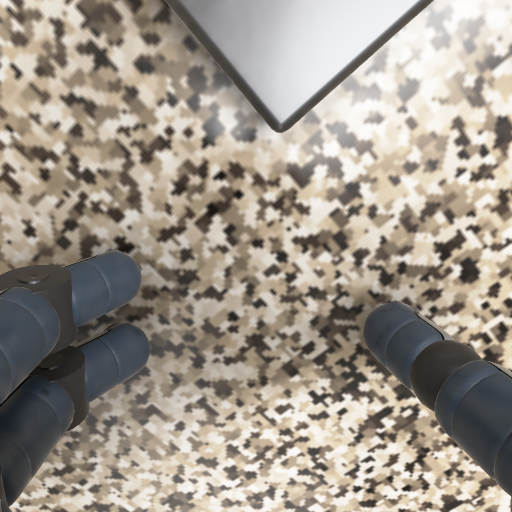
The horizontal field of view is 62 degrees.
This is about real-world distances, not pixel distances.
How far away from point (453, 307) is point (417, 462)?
0.219 feet

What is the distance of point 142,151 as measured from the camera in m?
0.12

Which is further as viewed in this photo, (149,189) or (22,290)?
(149,189)

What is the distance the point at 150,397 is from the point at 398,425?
0.298 ft

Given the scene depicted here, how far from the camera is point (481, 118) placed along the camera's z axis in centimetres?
11.7

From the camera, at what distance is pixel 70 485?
166 millimetres

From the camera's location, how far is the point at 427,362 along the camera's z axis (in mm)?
101

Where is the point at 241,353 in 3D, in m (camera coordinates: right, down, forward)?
(-0.005, 0.033, 0.144)

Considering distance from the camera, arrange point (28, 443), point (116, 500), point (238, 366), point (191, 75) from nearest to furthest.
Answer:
1. point (28, 443)
2. point (191, 75)
3. point (238, 366)
4. point (116, 500)

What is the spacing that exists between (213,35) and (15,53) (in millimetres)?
54

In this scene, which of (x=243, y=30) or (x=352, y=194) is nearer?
(x=243, y=30)

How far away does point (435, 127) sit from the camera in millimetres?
118

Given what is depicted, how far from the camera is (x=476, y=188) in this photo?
0.408 ft

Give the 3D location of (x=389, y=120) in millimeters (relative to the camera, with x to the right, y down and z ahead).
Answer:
(37, -37, 117)

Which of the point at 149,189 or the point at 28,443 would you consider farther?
the point at 149,189

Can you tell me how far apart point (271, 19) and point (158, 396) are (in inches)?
4.84

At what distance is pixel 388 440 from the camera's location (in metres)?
0.16

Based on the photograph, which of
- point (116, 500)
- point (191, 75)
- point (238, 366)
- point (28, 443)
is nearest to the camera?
point (28, 443)

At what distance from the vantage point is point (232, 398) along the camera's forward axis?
0.15 meters

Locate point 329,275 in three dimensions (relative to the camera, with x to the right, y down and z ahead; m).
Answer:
(0.023, 0.006, 0.134)

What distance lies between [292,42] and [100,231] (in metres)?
0.08

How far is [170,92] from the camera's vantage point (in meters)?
0.11
